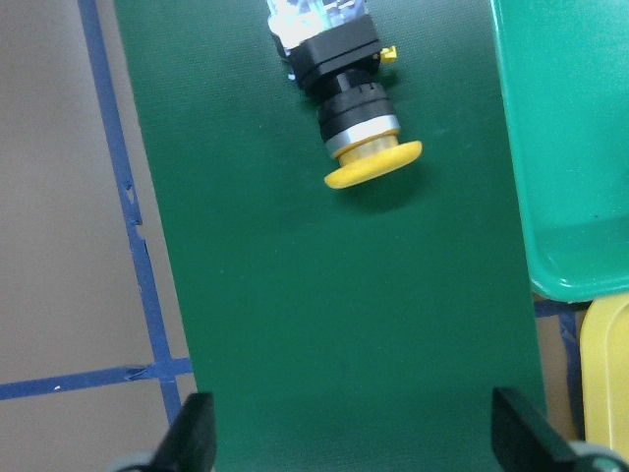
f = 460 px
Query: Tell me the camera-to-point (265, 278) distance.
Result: 0.195 m
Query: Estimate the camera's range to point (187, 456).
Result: 0.115 m
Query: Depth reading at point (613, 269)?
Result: 0.232 m
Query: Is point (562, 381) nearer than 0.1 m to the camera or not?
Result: no
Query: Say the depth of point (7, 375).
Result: 0.276 m
